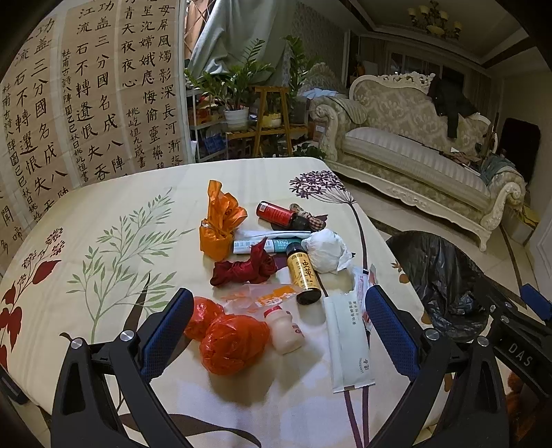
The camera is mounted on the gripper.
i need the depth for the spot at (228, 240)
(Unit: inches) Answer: 9.0 in
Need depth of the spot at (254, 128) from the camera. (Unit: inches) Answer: 46.9 in
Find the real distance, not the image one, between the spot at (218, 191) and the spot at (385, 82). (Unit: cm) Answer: 229.4 cm
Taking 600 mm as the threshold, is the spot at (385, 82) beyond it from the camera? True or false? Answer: True
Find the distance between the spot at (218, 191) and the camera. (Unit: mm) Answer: 232 mm
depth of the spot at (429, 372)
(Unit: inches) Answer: 1.7 in
